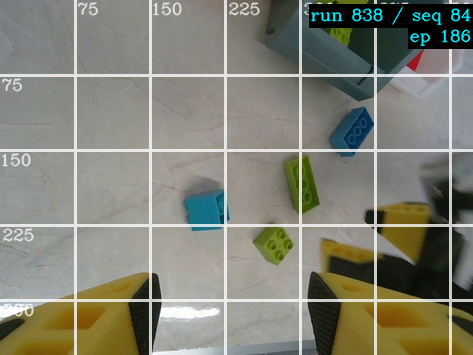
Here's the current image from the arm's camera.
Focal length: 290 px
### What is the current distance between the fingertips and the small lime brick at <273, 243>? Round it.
22 cm.

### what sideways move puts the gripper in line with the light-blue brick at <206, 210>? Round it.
2 cm left.

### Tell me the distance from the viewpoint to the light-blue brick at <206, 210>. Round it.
26 cm.

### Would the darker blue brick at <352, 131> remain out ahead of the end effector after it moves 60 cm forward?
No.

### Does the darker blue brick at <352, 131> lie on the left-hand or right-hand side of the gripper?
Right.

